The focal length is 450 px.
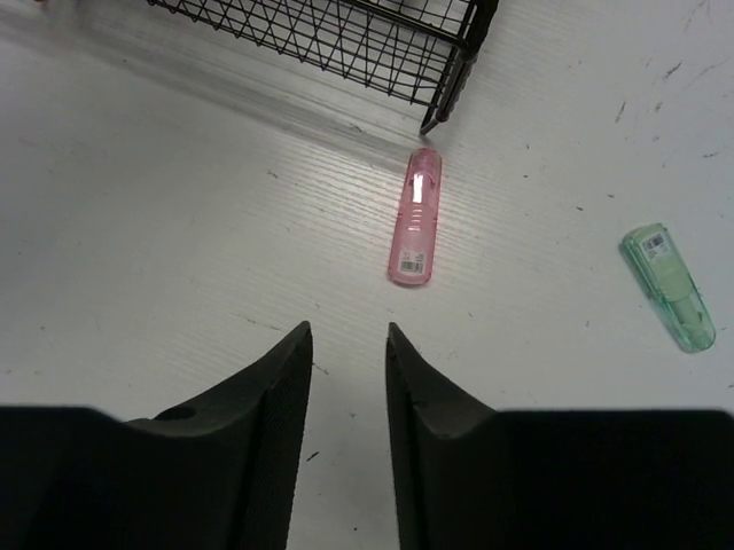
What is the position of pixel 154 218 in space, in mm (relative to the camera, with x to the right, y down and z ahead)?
(-137, -41, 288)

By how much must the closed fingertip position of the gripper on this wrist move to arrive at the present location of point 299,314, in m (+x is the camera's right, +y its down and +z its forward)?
(-0.037, 0.004, 0.137)

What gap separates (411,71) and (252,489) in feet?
0.917

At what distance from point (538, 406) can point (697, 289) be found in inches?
5.01

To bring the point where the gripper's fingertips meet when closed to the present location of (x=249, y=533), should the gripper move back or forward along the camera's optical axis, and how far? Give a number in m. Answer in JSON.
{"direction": "back", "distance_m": 0.076}

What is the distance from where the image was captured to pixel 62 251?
0.288 m

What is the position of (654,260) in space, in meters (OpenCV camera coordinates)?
(0.176, -0.013, 0.273)

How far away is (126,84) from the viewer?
29.0 centimetres

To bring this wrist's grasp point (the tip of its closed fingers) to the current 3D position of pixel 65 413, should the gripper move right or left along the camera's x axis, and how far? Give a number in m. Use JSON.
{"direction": "left", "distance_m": 0.016}

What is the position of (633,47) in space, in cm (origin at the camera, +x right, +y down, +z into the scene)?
(17.3, -15.2, 28.9)

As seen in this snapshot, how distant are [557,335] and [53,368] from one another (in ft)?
1.064

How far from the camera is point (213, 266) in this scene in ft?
0.942

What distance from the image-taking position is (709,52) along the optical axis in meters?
0.288

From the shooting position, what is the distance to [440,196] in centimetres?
28.7

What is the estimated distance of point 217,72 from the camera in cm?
29.0

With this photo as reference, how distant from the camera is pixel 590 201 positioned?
28.7 centimetres

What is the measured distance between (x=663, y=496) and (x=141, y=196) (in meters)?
0.315

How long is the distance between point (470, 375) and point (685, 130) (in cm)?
21.1

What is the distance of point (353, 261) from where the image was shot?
286mm

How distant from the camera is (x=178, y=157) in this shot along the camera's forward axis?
0.289m

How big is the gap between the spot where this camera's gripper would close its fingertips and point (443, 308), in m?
0.147

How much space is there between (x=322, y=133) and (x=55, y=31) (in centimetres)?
18.8
